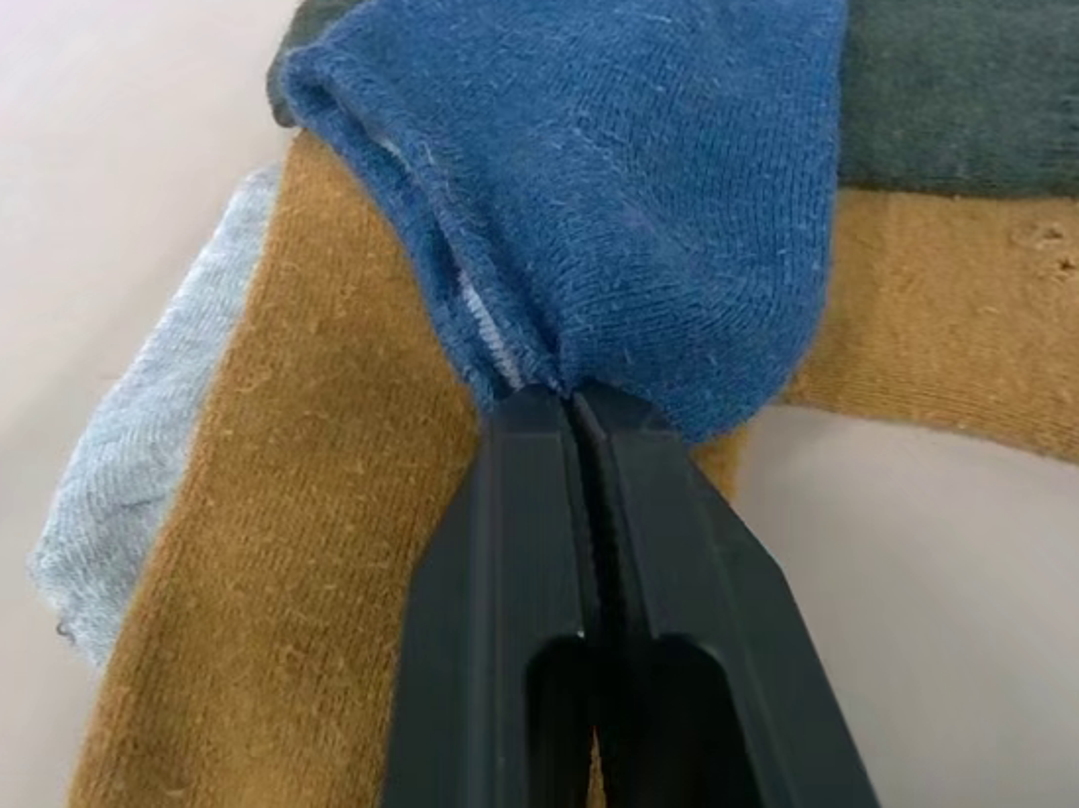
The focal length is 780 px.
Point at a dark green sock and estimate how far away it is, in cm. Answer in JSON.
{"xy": [985, 34], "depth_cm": 13.7}
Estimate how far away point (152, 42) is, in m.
0.211
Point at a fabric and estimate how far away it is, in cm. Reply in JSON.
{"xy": [578, 111], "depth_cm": 11.6}
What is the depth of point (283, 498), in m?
0.094
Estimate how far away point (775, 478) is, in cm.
10.7
